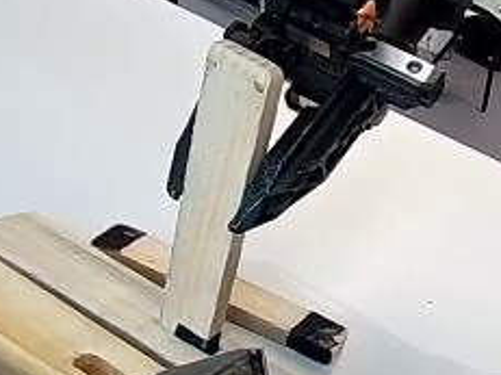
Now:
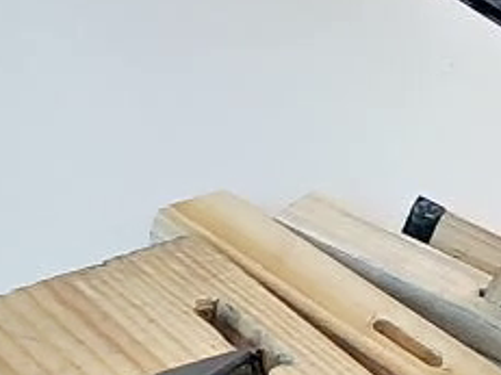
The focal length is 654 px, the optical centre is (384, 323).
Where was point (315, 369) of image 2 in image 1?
out of view
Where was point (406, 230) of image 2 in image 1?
[107, 255]
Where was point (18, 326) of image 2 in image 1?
out of view
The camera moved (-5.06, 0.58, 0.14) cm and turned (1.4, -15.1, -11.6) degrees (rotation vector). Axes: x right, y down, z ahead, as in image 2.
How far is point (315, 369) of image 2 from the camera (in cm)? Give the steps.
In image 1: out of view, so can't triangulate
Estimated depth ≈ 21.8 cm
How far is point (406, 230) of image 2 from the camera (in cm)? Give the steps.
In image 1: (107, 255)
Lens distortion: small
Corrected for the turn = (107, 255) rotated by (-1.4, 15.1, 11.6) degrees = (309, 241)
Shift in x = 309 − 406 = -97 px
Pixels from centre = 309 − 384 = -75 px
Depth = (focal length × move right − pixels from centre × move ahead) / shift = (654 × (-5.06) − (-75) × 0.14) / (-97) = (-3309.24 − (-10.5)) / (-97) = -3298.74 / (-97) = 34.0 cm
